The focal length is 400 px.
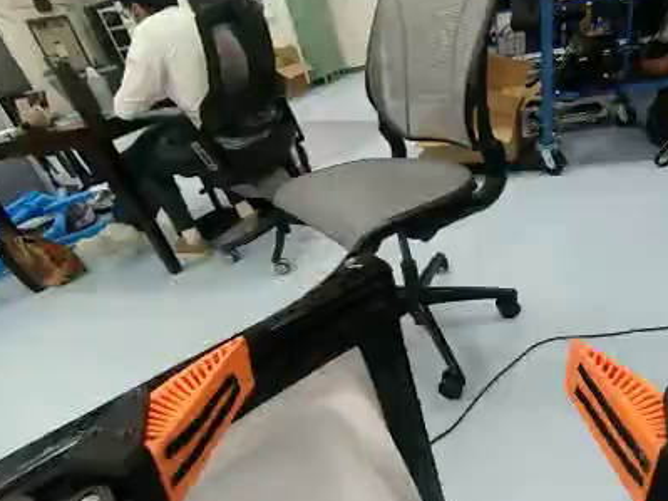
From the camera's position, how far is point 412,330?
1.322 m

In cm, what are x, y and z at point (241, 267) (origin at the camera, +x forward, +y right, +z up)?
(206.2, -43.4, -8.6)

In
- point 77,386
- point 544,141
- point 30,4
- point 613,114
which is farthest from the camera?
point 30,4

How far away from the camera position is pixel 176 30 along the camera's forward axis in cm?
158.2

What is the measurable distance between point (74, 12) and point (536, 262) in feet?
32.135

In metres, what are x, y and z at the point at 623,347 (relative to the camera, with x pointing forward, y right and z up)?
(1.004, 0.822, -0.279)

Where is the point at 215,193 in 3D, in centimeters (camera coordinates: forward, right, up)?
(276.8, -74.2, 36.1)

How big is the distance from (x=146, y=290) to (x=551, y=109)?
221.3cm

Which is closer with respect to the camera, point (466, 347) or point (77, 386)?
point (466, 347)

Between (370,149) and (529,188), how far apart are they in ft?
5.216

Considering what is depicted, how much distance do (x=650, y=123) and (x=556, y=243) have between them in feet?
4.105

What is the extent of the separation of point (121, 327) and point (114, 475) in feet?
6.494

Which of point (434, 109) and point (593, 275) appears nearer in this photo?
point (434, 109)

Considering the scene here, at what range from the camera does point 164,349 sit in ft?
5.416

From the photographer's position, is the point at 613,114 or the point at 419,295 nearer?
the point at 419,295

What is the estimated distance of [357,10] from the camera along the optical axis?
6859 millimetres

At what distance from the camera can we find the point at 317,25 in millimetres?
6834

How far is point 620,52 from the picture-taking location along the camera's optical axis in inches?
70.65

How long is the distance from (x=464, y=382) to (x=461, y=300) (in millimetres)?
321

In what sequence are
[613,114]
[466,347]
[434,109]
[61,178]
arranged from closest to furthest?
1. [434,109]
2. [466,347]
3. [613,114]
4. [61,178]

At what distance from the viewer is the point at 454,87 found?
931 mm

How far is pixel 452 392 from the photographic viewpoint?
1039 mm

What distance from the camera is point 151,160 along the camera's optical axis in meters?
1.976
